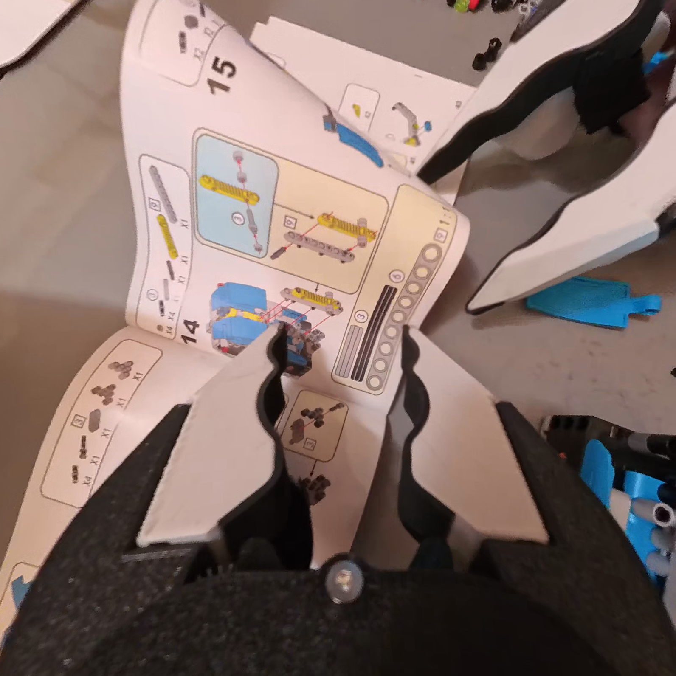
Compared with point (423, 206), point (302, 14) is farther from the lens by 0.070 meters.
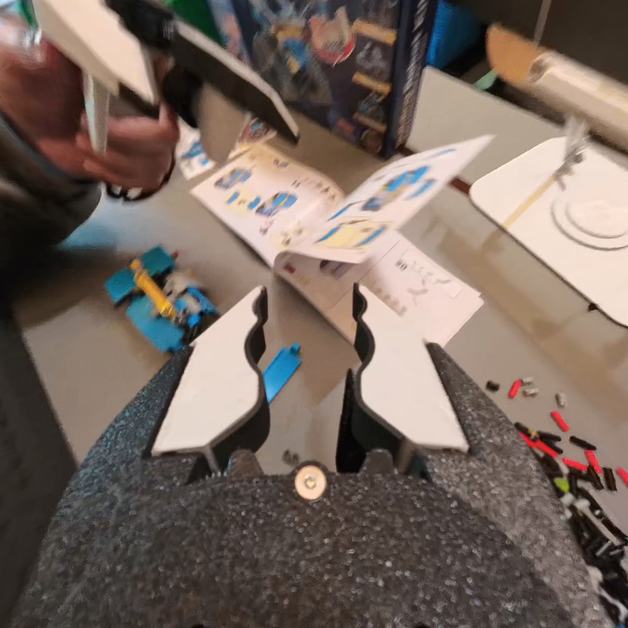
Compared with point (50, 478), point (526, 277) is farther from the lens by 0.052 meters.
